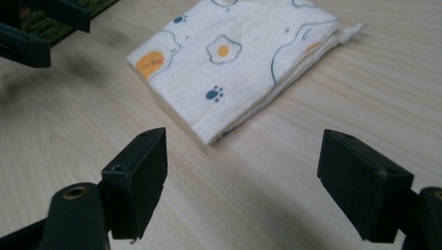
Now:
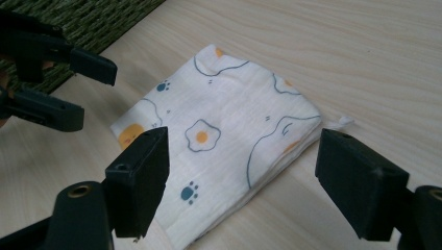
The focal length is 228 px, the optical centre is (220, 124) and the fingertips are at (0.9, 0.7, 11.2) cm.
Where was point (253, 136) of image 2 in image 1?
[274, 46]
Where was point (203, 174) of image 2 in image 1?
[227, 79]
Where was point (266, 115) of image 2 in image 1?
[285, 28]
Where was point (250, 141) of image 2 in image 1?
[271, 49]
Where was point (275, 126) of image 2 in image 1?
[295, 35]
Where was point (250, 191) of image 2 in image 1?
[276, 86]
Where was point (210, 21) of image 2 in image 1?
out of view
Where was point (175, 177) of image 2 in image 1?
[198, 85]
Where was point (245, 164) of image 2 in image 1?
[268, 64]
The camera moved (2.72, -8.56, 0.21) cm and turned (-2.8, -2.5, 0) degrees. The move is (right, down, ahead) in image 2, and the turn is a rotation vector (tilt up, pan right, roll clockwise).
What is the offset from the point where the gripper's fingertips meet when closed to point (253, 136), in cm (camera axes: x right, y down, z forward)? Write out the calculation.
Match in image 1: (274, 46)
Lens distortion: small
Without the rotation = (274, 46) rotated by (2.8, 2.5, 0) degrees = (286, 32)
Shift in y = 32 - 136 = -104 px
Pixels from centre = 32 - 124 = -92 px
Depth = (focal length * move down - pixels from centre * move ahead) / shift = (228 * (-8.56) - (-92) * 0.21) / (-104) = (-1951.68 - (-19.32)) / (-104) = -1932.36 / (-104) = 18.6 cm
Right of the camera = (x - centre x) * depth / focal length = (253 - 220) * 18.6 / 228 = 2.7 cm
Down from the camera = (y - centre y) * depth / focal length = (136 - 124) * 18.6 / 228 = 1.0 cm
Offset = (right, down, depth) - fingertips = (2.7, 1.0, 18.6) - (0.9, 0.7, 11.2) = (1.8, 0.3, 7.4) cm
Between the fingers? no
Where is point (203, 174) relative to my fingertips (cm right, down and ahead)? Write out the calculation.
Match in image 1: (227, 79)
Lens distortion: small
Without the rotation = (227, 79) rotated by (2.8, 2.5, 0) degrees = (237, 67)
Shift in y = 67 - 174 = -107 px
Pixels from centre = 67 - 124 = -57 px
Depth = (focal length * move down - pixels from centre * move ahead) / shift = (228 * (-8.56) - (-57) * 0.21) / (-107) = (-1951.68 - (-11.97)) / (-107) = -1939.71 / (-107) = 18.1 cm
Right of the camera = (x - centre x) * depth / focal length = (203 - 220) * 18.1 / 228 = -1.3 cm
Down from the camera = (y - centre y) * depth / focal length = (174 - 124) * 18.1 / 228 = 4.0 cm
Offset = (right, down, depth) - fingertips = (-1.3, 4.0, 18.1) - (0.9, 0.7, 11.2) = (-2.2, 3.3, 6.9) cm
Between the fingers? no
